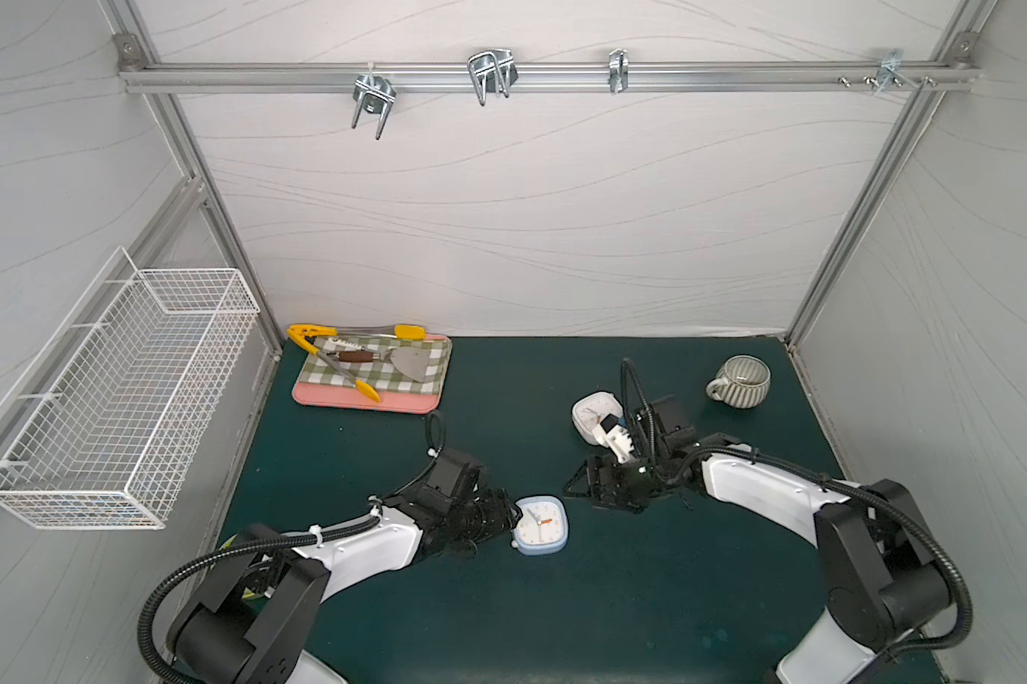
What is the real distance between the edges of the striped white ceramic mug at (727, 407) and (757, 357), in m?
0.130
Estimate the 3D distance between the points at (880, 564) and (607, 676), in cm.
45.3
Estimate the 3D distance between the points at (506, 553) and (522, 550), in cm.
2.8
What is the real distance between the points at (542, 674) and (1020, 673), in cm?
64.2
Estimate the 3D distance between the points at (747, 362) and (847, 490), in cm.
64.2
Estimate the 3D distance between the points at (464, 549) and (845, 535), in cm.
52.3
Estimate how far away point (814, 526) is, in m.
0.500
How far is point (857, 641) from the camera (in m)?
0.501
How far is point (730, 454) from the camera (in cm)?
64.7
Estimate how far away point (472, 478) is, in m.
0.738
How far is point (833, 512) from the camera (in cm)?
49.6
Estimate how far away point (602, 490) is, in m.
0.810
